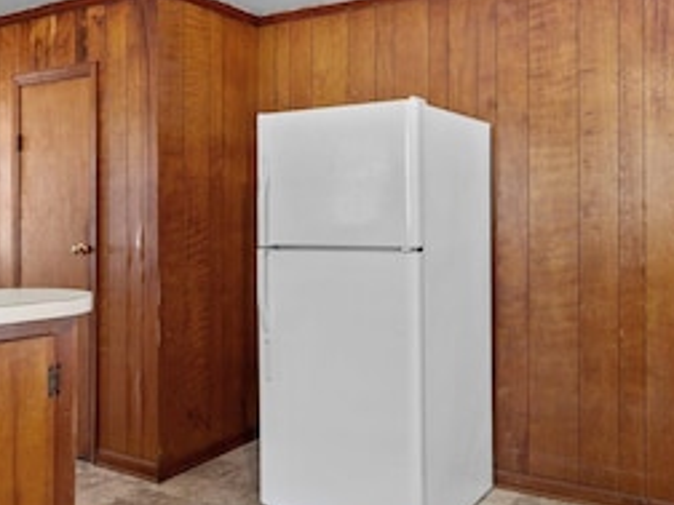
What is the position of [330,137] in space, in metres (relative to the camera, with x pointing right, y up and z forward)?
(-0.02, 0.47, 2.81)

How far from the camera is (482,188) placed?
3217mm

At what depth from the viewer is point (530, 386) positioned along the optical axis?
3289 millimetres

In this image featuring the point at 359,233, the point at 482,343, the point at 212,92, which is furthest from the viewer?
the point at 212,92

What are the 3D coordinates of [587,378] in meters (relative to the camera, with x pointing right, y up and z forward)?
(1.14, -0.56, 3.15)

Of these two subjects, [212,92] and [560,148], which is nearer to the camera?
[560,148]

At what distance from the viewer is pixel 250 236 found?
4148mm

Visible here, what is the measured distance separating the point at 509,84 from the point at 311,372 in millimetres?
1641

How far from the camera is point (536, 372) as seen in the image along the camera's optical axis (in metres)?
3.28

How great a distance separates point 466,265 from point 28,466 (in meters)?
1.89

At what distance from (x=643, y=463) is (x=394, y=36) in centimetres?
237

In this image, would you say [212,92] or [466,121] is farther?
[212,92]

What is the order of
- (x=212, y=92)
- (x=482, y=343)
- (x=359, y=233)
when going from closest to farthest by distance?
(x=359, y=233)
(x=482, y=343)
(x=212, y=92)

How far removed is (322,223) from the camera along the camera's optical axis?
2849mm

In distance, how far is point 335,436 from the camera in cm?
288

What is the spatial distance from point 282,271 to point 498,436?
136 centimetres

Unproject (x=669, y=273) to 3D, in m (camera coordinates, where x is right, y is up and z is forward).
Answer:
(1.43, -0.08, 2.93)

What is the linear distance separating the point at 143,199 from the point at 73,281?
68 cm

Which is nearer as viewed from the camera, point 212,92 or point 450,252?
point 450,252

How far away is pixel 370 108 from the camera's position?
2730 millimetres

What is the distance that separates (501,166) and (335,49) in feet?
3.89

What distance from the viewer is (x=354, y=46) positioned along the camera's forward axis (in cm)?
375

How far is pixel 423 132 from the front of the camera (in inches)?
104
